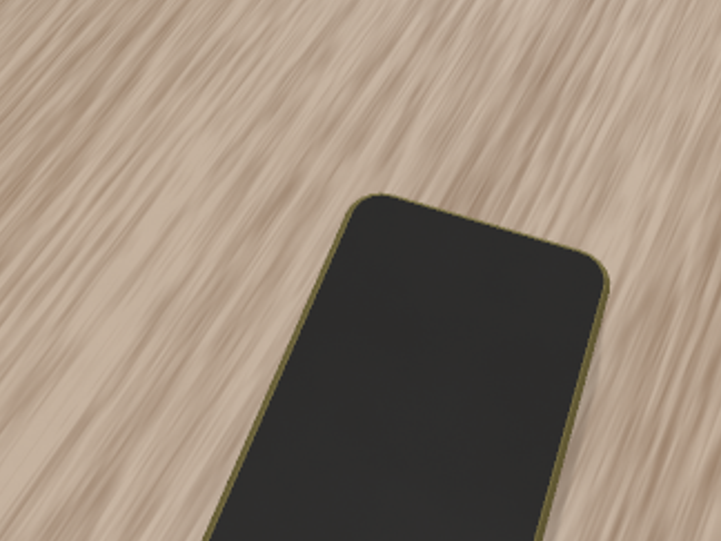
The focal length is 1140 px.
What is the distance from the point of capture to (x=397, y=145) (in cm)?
33.9

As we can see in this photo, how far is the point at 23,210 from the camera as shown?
12.80 inches

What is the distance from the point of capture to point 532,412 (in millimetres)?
285

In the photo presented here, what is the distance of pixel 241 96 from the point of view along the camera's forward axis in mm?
348

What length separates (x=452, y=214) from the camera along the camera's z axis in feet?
1.04

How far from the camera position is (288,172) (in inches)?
13.13

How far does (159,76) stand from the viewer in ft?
1.16

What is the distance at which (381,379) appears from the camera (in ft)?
0.95

